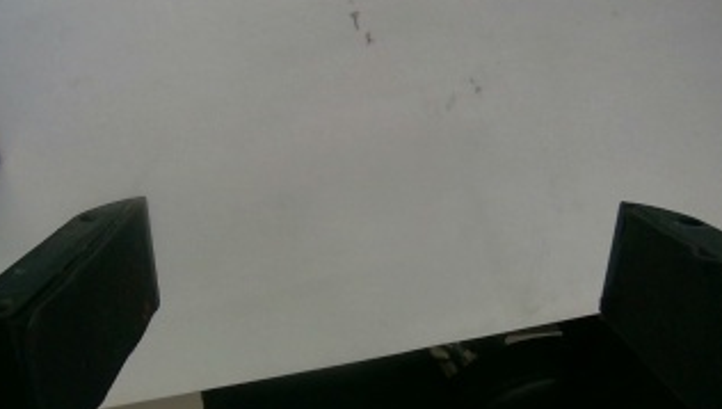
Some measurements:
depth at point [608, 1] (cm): 21.2
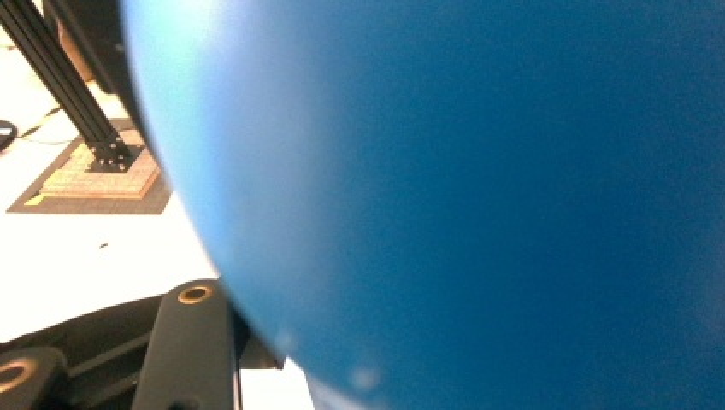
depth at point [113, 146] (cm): 143.0
